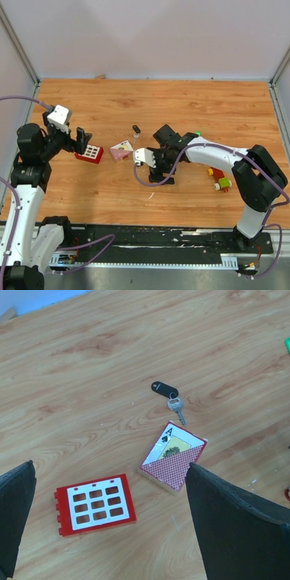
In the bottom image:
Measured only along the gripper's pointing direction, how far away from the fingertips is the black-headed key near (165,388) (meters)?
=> 0.265 m
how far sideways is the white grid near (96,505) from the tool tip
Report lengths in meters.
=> 0.021 m to the left
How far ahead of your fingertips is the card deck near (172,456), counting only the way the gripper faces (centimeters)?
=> 13.5 cm
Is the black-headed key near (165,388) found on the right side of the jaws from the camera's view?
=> yep
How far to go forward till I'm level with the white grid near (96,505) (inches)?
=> 2.6 in
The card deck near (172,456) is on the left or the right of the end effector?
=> right
